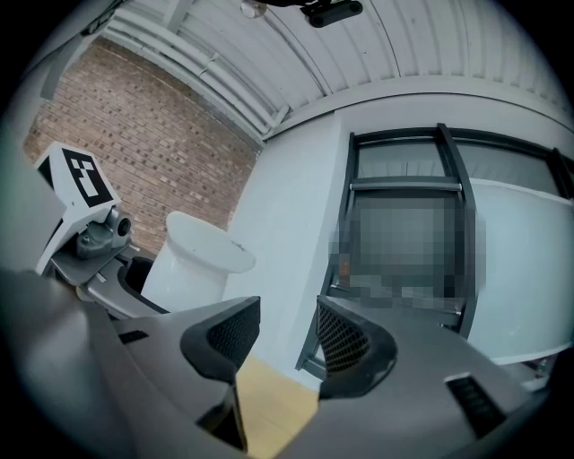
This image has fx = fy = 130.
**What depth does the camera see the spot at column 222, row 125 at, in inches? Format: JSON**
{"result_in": 50.2}

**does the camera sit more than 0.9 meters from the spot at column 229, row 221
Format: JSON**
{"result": true}

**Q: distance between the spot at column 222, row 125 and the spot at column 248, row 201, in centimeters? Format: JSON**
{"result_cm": 101.0}

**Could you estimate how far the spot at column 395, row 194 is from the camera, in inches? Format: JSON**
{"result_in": 33.5}

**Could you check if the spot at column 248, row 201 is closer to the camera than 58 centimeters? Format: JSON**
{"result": false}

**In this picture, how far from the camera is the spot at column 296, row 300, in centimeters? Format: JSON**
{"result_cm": 68.3}

